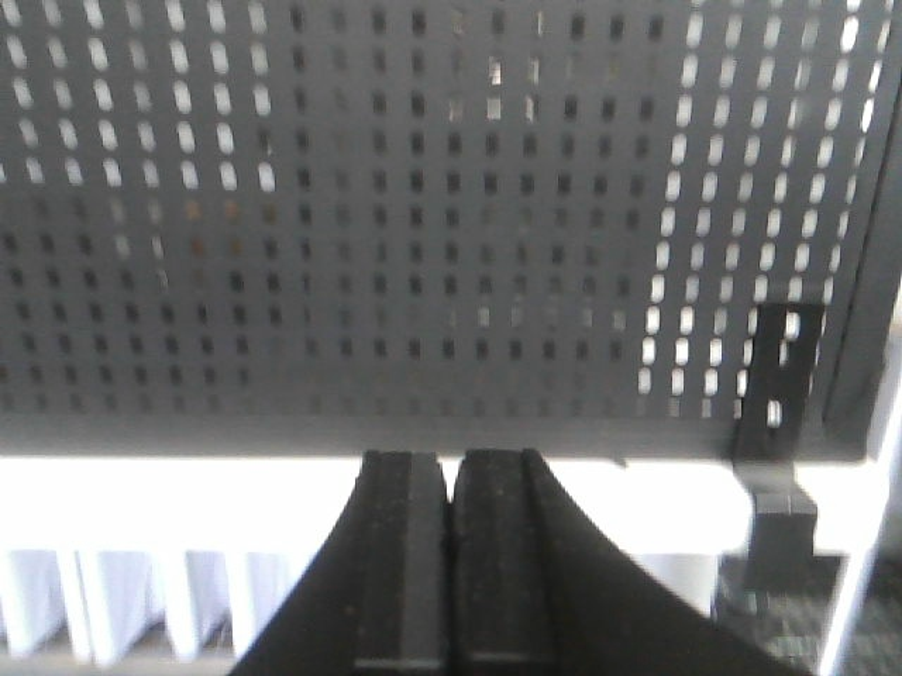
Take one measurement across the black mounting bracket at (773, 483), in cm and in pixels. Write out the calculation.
Actual size ≈ 14.1 cm
Endpoints: (770, 591), (780, 302)
Size in pixels = √((780 - 770)² + (591 - 302)²) = 289 px
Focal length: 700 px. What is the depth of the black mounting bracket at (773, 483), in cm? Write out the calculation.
Depth = focal length · actual size / size in pixels = 700 · 14.1 / 289 = 34.2 cm
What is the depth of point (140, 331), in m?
0.328
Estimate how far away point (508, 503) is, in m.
0.095
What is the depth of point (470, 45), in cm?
28.9
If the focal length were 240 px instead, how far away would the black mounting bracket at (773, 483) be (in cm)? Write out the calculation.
Depth = focal length · actual size / size in pixels = 240 · 14.1 / 289 = 11.7 cm
